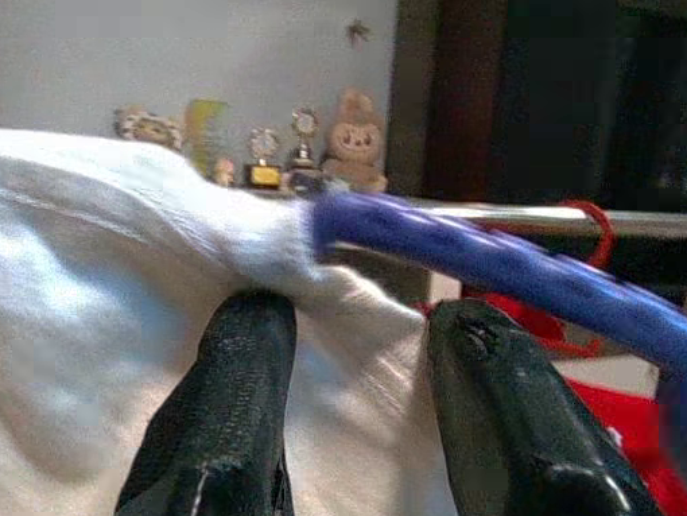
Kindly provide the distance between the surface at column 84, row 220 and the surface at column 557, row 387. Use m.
Approximately 0.075 m
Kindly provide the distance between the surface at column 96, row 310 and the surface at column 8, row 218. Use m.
Approximately 0.021 m
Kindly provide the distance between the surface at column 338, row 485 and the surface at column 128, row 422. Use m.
Approximately 0.042 m
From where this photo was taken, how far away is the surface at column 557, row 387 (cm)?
Approximately 6.8 cm
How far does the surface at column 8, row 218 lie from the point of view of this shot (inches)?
Approximately 3.5 in
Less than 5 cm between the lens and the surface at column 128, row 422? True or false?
False
